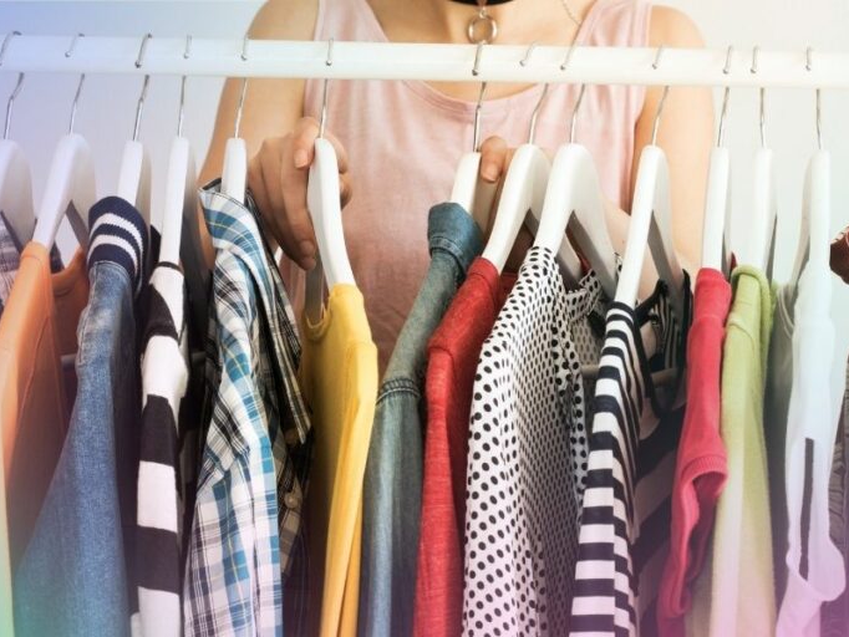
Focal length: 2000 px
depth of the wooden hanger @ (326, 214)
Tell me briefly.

The wooden hanger @ (326, 214) is at a depth of 1.39 m.

